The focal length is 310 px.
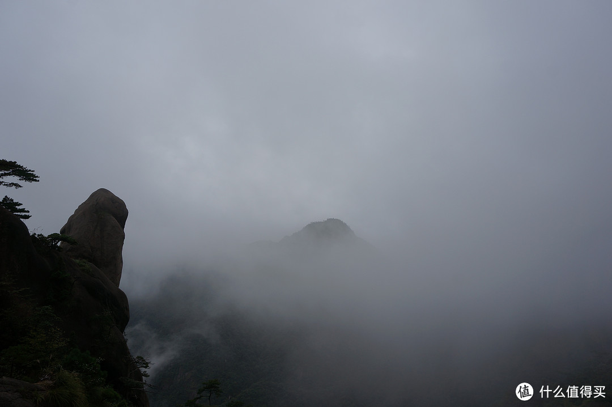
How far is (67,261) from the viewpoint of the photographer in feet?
89.4

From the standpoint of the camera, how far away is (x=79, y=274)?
93.3 feet

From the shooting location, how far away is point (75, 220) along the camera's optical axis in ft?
120

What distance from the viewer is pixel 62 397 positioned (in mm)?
12547

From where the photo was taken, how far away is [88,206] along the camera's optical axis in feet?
124

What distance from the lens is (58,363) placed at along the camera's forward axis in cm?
1567

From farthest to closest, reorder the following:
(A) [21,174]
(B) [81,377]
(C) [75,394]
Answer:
1. (A) [21,174]
2. (B) [81,377]
3. (C) [75,394]

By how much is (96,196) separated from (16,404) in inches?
1370

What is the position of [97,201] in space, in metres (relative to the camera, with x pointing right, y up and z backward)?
(-25.91, 0.25, -39.03)

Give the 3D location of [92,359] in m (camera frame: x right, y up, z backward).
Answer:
(-13.69, -9.99, -20.14)

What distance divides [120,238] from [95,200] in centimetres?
583

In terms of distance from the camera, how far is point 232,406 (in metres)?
58.1

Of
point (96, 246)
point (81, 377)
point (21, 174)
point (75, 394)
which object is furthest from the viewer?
point (96, 246)

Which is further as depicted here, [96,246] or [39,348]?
[96,246]

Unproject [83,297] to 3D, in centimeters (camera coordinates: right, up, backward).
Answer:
(-1913, -804, -2698)

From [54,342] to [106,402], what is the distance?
495cm

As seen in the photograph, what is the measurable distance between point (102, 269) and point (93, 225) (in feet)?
17.1

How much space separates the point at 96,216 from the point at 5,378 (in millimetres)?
30412

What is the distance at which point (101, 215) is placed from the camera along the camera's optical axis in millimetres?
37812

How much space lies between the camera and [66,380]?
1342 centimetres

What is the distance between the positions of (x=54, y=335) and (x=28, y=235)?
828cm

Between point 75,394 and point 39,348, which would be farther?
point 39,348

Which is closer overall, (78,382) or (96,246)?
(78,382)
